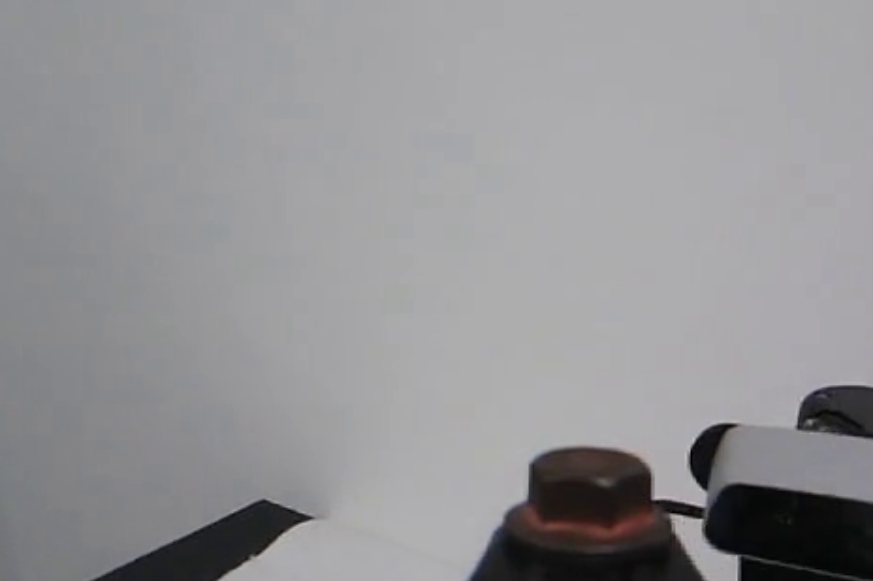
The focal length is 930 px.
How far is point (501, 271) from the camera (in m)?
0.740
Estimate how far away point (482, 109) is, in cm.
70.6
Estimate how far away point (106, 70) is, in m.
0.822
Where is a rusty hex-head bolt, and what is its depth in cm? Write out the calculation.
Pixel: (584, 486)
Edge pixels: (529, 487), (651, 487)
Apparent size = 651 - 529 = 122 px
Actual size ≈ 1.4 cm
Distance from the camera = focal length * actual size / apparent size = 930 * 1.4 / 122 = 10.7 cm
